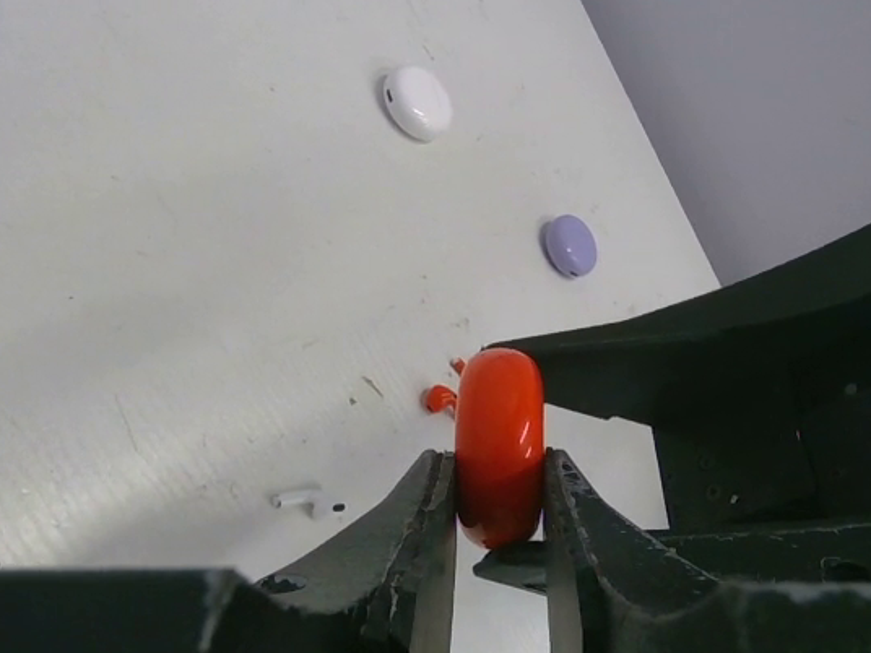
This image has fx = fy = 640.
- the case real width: 2.0 centimetres
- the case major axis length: 4.5 centimetres
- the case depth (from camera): 13.8 centimetres
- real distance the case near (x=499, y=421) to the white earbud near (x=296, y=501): 18.7 centimetres
